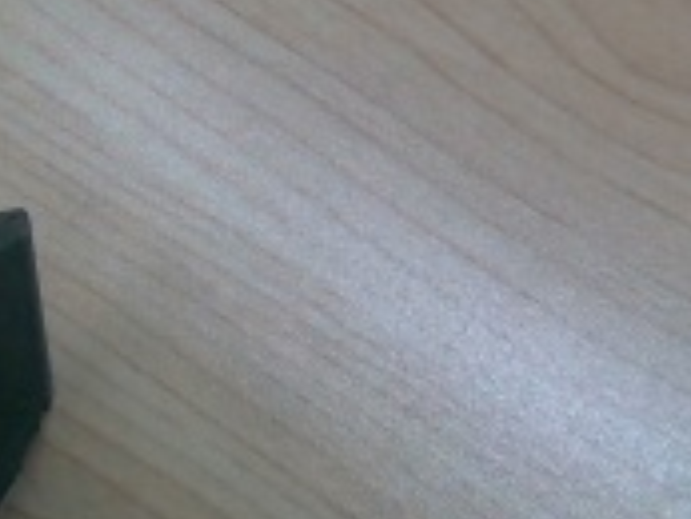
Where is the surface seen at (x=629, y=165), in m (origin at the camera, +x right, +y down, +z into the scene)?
(0.036, -0.012, 0.107)

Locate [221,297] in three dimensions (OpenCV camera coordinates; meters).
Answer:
(-0.014, 0.004, 0.103)

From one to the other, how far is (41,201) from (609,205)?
0.070 m

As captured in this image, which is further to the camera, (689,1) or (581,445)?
(689,1)

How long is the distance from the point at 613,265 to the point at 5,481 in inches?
2.73

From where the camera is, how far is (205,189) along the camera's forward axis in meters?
0.109

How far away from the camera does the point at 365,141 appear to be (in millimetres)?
110

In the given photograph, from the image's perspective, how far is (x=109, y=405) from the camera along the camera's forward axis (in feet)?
0.326

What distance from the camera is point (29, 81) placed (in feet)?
0.382

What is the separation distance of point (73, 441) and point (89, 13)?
5.9cm

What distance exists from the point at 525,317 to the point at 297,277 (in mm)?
27

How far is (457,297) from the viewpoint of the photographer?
102 millimetres

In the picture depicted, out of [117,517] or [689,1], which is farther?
[689,1]

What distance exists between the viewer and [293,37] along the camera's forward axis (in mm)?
117

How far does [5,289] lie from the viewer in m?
0.078

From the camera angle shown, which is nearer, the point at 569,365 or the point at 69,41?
the point at 569,365

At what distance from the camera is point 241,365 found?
10.0 cm

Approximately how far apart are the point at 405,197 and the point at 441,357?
0.021m

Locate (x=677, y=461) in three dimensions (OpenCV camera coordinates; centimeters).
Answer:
(3.6, 2.2, 9.3)

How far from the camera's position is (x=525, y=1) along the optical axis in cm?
11.8
